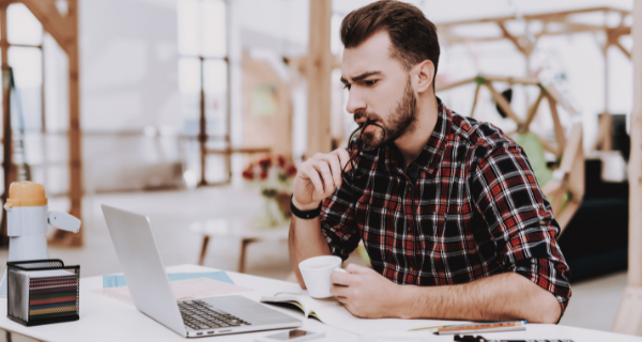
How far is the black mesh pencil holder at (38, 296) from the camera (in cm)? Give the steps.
Opposite edges: (6, 292), (78, 292)
Real span ~ 12.0 cm
Apparent span = 78 - 6 = 72 px
Focal length ~ 600 px
Distance = focal length * real span / apparent span = 600 * 12.0 / 72 = 100.0 cm
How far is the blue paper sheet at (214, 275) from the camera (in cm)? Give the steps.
Opposite edges: (102, 281), (229, 277)
Real span ~ 29.4 cm
Apparent span = sqrt((229 - 102)**2 + (281 - 277)**2) = 127 px
Distance = focal length * real span / apparent span = 600 * 29.4 / 127 = 138.9 cm
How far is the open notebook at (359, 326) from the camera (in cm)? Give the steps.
Opposite edges: (261, 298), (463, 322)
Real span ~ 34.8 cm
Apparent span = sqrt((463 - 261)**2 + (322 - 298)**2) = 203 px
Distance = focal length * real span / apparent span = 600 * 34.8 / 203 = 102.9 cm
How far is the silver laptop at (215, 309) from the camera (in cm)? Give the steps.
Opposite edges: (102, 205), (286, 328)
Real span ~ 36.0 cm
Apparent span = sqrt((286 - 102)**2 + (328 - 205)**2) = 221 px
Distance = focal length * real span / apparent span = 600 * 36.0 / 221 = 97.7 cm
